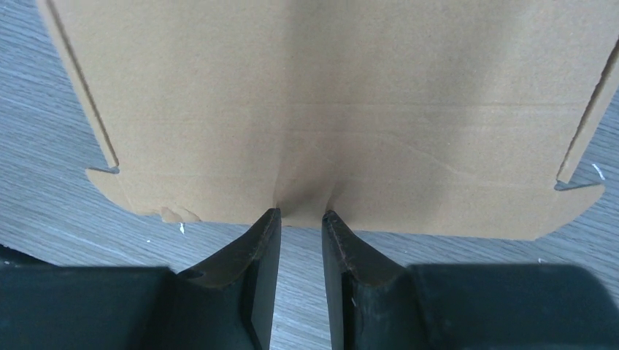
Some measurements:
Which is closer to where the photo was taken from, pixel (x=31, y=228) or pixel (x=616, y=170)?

Closer: pixel (x=616, y=170)

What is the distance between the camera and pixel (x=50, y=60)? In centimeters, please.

Looks like 17.3cm.

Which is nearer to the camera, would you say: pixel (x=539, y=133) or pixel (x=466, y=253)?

Pixel (x=539, y=133).

